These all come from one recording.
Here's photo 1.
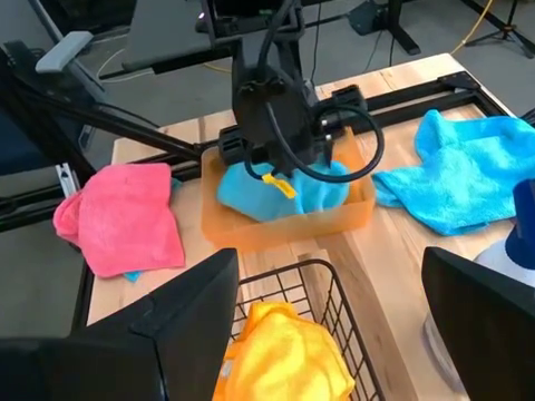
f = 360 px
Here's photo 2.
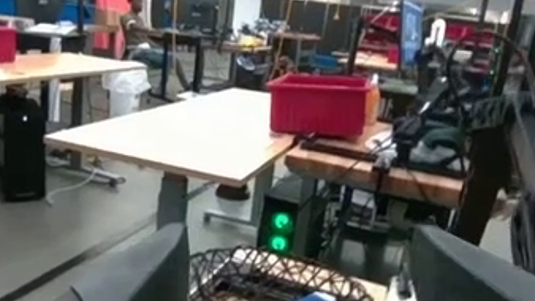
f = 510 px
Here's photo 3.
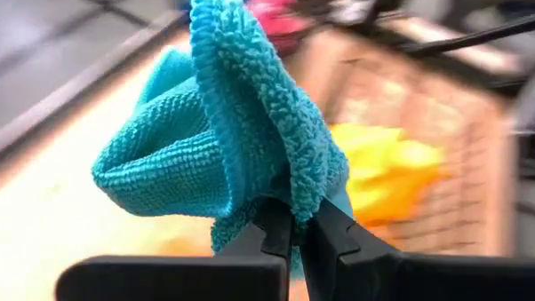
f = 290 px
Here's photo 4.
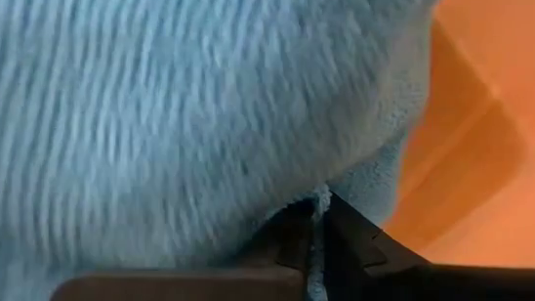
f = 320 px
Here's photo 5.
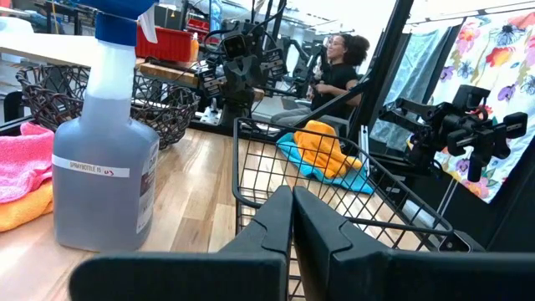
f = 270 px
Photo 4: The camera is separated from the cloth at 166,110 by 3 inches.
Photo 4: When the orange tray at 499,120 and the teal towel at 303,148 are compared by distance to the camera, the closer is the teal towel.
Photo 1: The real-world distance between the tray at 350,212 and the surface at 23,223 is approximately 24 inches.
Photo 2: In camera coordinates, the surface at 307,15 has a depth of 209 inches.
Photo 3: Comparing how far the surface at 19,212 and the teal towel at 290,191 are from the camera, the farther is the surface at 19,212.
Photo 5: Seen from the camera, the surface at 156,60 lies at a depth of 76 inches.
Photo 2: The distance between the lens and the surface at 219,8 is 212 inches.
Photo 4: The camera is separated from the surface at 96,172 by 3 inches.
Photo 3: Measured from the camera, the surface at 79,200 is 16 inches away.
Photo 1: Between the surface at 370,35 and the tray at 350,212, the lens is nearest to the tray at 350,212.
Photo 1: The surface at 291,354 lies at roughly 14 inches from the camera.
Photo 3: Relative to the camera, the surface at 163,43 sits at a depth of 24 inches.
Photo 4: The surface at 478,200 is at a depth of 5 inches.
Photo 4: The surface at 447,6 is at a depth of 4 inches.
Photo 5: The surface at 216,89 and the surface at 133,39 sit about 14 inches from each other.
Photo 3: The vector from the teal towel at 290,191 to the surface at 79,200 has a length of 17 inches.
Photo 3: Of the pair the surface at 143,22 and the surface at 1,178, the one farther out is the surface at 143,22.
